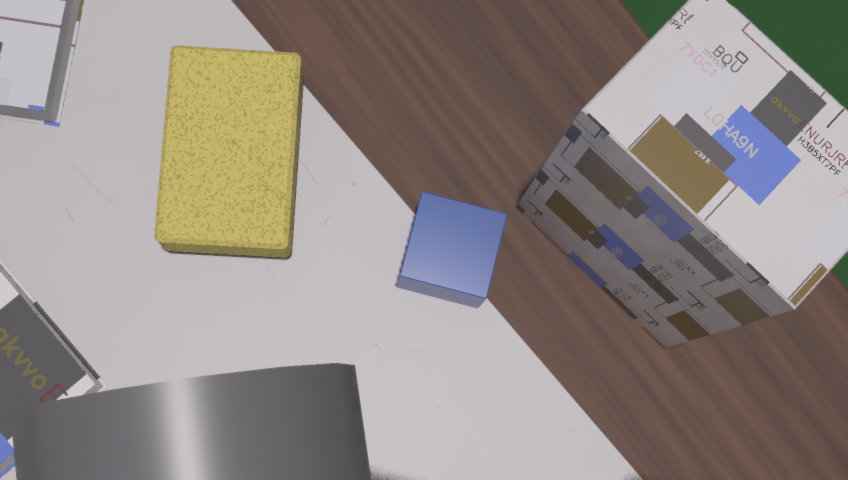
Prompt: Is the sponge near <230, 153> at a shallower depth than the box near <701, 180>? Yes or no?
Response: no

Prompt: depth from camera for the block near <452, 250>
Answer in m. Tell me briefly.
Response: It's roughly 0.516 m from the lens.

Prompt: How far into the scene is pixel <825, 63>, counting from the camera in m? Tell me briefly.
Response: The depth is 1.588 m.

Prompt: Tell me the distance between the camera and pixel <675, 281>. Answer in m. Tell me briefly.
Response: Roughly 0.461 m from the viewpoint.

Prompt: need distance the block near <452, 250> to pixel <675, 281>
Answer in m. Tell me briefly.
Response: 0.102 m

Prompt: Which is nearer in depth, pixel <589, 466> or pixel <234, 403>? Tell me briefly.
Response: Pixel <234, 403> sits closer.

Prompt: i need the depth for pixel <26, 89>
Answer in m. Tell me briefly.
Response: Looks like 0.529 m.

Prompt: Compute the norm of the vector from the box near <701, 180> to the sponge near <230, 153>. Answer in m. Tell me briefly.
Response: That's roughly 0.220 m.

